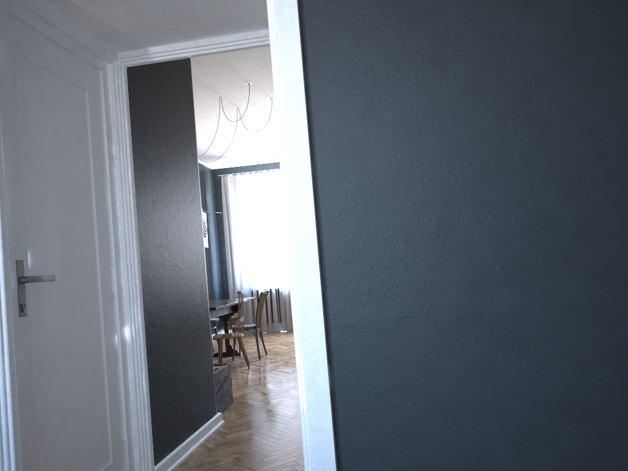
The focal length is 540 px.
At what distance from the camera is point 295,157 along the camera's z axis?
1642mm

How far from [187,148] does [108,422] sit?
75.9 inches

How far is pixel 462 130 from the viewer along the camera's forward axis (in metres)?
1.60

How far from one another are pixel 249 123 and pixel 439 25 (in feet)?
18.8

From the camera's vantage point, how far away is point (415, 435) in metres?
1.59

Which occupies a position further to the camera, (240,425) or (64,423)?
(240,425)

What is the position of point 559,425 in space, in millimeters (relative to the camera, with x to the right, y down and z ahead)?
(690, 512, 1531)

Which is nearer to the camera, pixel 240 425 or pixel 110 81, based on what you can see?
pixel 110 81

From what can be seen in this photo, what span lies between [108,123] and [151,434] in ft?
5.18

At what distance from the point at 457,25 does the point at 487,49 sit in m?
0.12

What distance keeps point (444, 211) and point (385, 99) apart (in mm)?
380

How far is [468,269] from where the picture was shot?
158cm

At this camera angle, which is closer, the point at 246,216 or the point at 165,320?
the point at 165,320

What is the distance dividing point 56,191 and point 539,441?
6.71 feet

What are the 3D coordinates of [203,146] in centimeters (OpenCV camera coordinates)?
(-167, -147, 821)

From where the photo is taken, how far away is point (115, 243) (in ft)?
8.84

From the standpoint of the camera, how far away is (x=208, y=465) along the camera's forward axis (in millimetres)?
3049

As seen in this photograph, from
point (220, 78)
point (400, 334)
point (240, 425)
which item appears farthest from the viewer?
point (220, 78)

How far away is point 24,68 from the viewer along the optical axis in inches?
85.2

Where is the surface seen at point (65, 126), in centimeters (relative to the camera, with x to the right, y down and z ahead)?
(-110, -52, 241)

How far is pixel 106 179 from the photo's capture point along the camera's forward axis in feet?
8.83

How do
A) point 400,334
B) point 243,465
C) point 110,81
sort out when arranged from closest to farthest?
point 400,334 → point 110,81 → point 243,465

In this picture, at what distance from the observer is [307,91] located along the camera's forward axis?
1.67 metres
